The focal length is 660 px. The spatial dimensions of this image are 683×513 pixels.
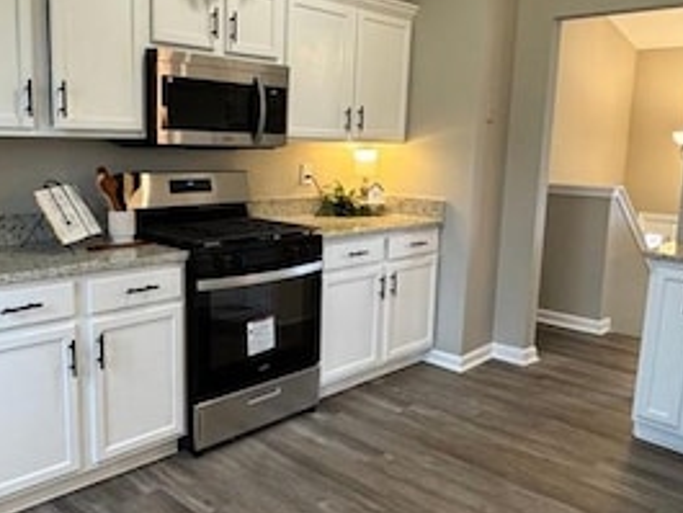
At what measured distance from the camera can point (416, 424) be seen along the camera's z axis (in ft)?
10.9

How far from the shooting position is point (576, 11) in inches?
151

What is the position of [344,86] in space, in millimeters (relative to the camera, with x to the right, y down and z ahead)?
(3, -978, 3764)

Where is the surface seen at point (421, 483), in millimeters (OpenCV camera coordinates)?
(323, 942, 2762)

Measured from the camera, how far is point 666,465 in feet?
9.87

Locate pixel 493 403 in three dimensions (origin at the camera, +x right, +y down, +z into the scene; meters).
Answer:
(0.82, 0.80, 3.64)

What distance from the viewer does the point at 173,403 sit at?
9.19 ft

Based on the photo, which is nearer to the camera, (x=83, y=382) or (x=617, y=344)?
(x=83, y=382)

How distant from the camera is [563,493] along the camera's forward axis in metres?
2.73

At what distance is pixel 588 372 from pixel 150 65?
3.15 metres

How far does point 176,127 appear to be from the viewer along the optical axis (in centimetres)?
296

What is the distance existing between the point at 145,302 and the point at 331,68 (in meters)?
1.78

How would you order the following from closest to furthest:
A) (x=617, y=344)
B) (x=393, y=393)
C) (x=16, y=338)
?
(x=16, y=338) → (x=393, y=393) → (x=617, y=344)

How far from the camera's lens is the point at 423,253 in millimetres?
4026

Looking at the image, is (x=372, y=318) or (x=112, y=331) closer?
(x=112, y=331)

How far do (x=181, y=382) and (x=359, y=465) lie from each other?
2.80 ft

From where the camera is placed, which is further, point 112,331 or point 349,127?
point 349,127

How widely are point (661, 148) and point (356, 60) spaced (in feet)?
13.1

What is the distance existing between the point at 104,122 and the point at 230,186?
85cm

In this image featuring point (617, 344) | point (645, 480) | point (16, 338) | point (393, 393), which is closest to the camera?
point (16, 338)

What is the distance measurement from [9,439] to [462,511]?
170cm

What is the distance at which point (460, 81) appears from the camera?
3.99m

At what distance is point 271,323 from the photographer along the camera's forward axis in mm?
3116
